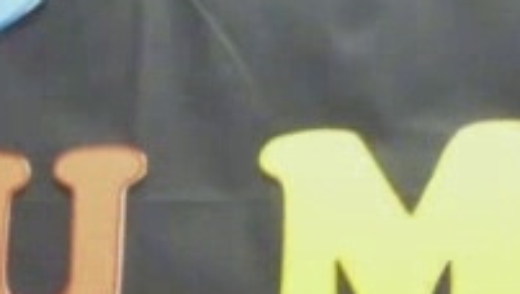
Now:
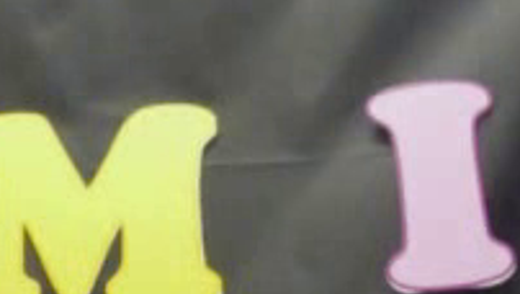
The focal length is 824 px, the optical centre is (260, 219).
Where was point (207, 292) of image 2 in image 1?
out of view
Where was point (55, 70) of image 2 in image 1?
[366, 83]
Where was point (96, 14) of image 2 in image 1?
[408, 19]
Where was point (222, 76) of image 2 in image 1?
out of view
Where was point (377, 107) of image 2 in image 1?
out of view
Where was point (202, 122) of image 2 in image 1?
out of view
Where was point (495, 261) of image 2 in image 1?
out of view
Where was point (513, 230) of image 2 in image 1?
out of view
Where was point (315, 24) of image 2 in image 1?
out of view
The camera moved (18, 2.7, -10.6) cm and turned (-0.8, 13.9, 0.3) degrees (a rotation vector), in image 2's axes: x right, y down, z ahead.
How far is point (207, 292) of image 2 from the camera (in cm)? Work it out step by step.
Same point in image 1: out of view, so can't triangulate
Depth by eye ≈ 104.6 cm
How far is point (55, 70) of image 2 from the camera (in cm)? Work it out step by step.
Same point in image 1: (366, 83)
Lens distortion: too large to triangulate
Depth by eye ≈ 111.1 cm
